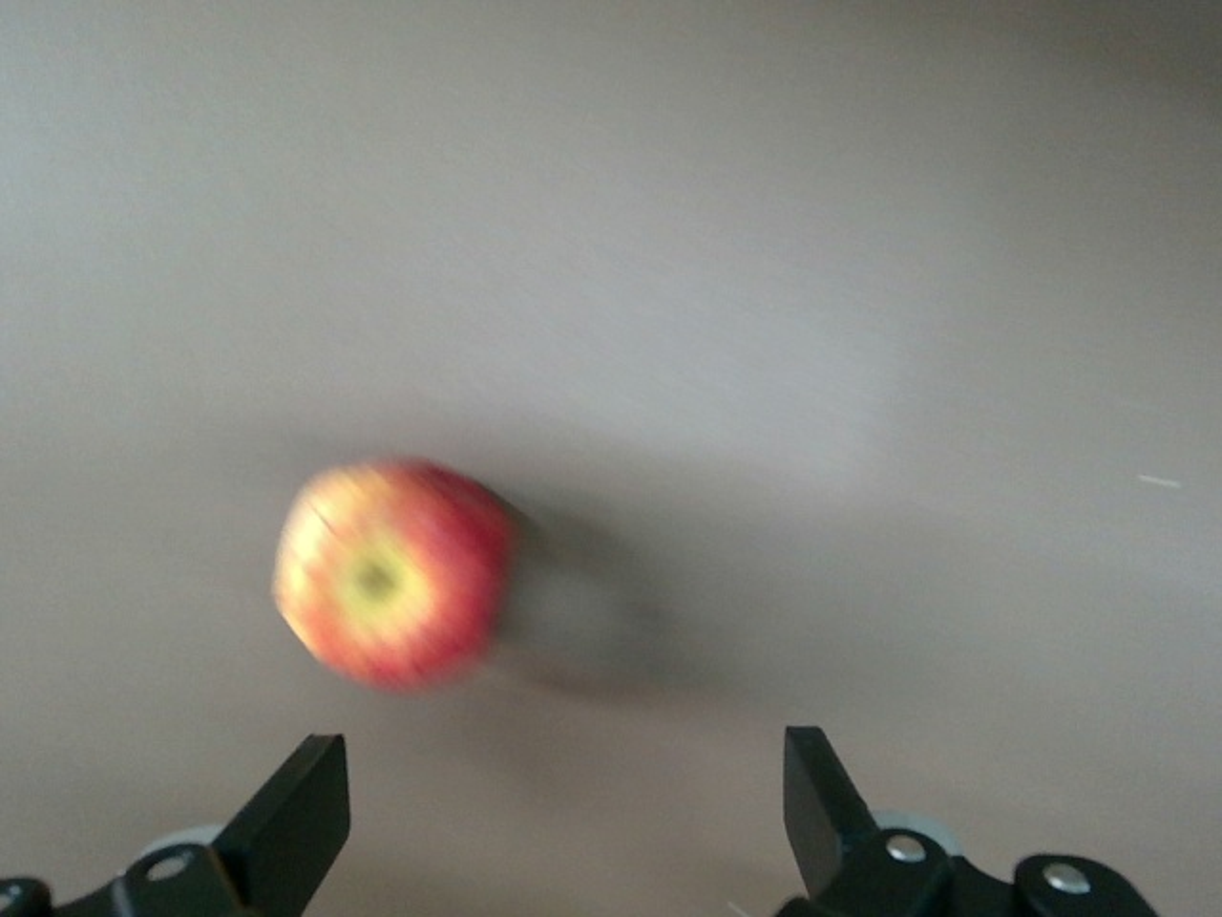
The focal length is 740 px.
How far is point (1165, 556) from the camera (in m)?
0.270
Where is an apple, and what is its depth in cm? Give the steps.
Position in the image: (396, 549)
Endpoints: (360, 680), (422, 461)
Size in the image = √((422 - 360)² + (680 - 461)²) = 228 px
Real size ≈ 6.7 cm
Distance from the camera = focal length · real size / size in the image = 740 · 6.7 / 228 = 21.7 cm
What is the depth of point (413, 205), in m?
0.263
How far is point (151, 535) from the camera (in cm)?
27.2
